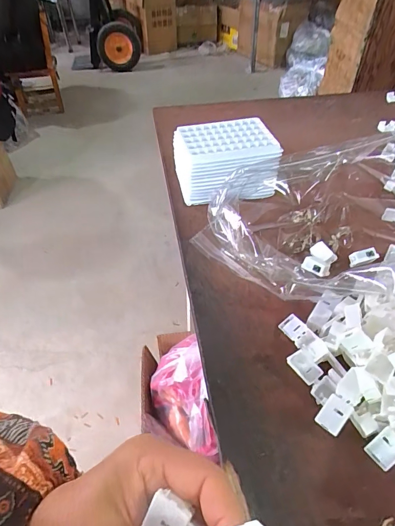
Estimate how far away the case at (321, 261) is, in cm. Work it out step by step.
Endpoints: (323, 241), (306, 271)
Actual size ≈ 3.8 cm
Size in the image = √((323 − 306)² + (271 − 241)²) = 34 px
Focal length ≈ 360 px
Distance from the camera = focal length × actual size / size in the image = 360 × 3.8 / 34 = 40.2 cm
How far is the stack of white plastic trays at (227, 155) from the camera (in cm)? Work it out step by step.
Endpoints: (173, 154), (282, 154)
Actual size ≈ 15.2 cm
Size in the image = 282 − 173 = 109 px
Distance from the camera = focal length × actual size / size in the image = 360 × 15.2 / 109 = 50.2 cm
